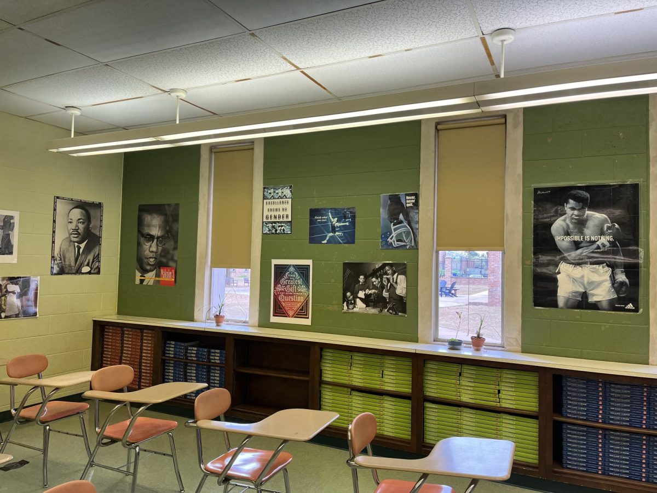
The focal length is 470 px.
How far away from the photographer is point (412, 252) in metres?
4.43

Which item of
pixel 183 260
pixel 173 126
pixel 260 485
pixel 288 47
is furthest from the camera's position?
pixel 183 260

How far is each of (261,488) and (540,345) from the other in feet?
8.31

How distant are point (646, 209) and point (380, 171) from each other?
7.30ft

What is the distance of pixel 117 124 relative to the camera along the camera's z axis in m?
5.23

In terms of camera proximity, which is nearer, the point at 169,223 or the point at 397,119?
the point at 397,119

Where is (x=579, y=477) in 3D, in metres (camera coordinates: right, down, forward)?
(1.86, 1.71, 3.48)

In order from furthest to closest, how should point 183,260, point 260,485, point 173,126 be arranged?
point 183,260 → point 173,126 → point 260,485

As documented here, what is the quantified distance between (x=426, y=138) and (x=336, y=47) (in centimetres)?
151

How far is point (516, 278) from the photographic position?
158 inches

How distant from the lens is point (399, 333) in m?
4.44

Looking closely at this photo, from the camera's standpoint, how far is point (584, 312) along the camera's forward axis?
3.78m

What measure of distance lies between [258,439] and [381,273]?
2.02 metres

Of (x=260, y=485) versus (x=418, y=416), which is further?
(x=418, y=416)

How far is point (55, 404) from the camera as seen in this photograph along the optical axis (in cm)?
389

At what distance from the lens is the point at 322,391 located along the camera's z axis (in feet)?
14.7

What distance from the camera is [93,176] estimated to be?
573 centimetres

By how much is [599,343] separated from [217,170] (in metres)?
4.21

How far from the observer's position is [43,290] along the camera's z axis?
17.0ft

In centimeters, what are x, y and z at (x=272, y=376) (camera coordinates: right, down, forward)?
(-59, 136, 491)

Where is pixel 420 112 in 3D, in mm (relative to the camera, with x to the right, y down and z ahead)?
(609, -887, 3109)

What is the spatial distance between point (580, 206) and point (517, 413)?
1.74 metres

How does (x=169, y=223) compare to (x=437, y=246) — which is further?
(x=169, y=223)
